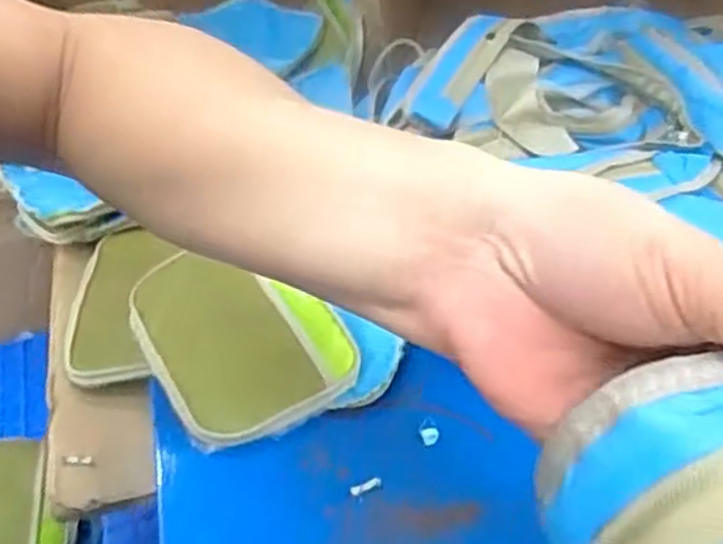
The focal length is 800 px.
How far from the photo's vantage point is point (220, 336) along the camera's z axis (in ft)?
1.923

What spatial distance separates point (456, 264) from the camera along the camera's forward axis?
237 mm

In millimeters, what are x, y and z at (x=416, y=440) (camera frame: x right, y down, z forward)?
(38, 117, 558)

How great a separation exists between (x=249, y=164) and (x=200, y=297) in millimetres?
337

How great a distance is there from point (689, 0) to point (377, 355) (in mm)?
951

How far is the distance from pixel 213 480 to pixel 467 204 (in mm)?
369

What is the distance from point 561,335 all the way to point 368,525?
0.311m

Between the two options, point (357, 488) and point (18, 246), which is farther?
point (18, 246)

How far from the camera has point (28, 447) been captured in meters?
0.920

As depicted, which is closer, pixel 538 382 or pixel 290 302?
pixel 538 382

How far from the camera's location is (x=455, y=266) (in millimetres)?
237

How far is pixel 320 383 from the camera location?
0.578 meters

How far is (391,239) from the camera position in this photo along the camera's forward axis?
247 millimetres

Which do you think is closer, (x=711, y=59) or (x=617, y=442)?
(x=617, y=442)

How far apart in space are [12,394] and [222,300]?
2.049ft

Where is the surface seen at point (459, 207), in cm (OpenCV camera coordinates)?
(3.0, -2.0, 24.1)

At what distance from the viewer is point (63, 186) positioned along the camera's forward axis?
786 mm

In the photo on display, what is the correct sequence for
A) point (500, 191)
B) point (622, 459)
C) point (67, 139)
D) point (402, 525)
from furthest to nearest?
point (402, 525) → point (67, 139) → point (500, 191) → point (622, 459)

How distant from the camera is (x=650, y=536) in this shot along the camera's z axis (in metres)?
0.196

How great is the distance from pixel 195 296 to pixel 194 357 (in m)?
0.052

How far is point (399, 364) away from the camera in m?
0.596

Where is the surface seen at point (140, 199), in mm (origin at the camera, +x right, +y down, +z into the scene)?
(-92, -30, 335)

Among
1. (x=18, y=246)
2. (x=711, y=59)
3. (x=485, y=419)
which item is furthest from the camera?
(x=18, y=246)
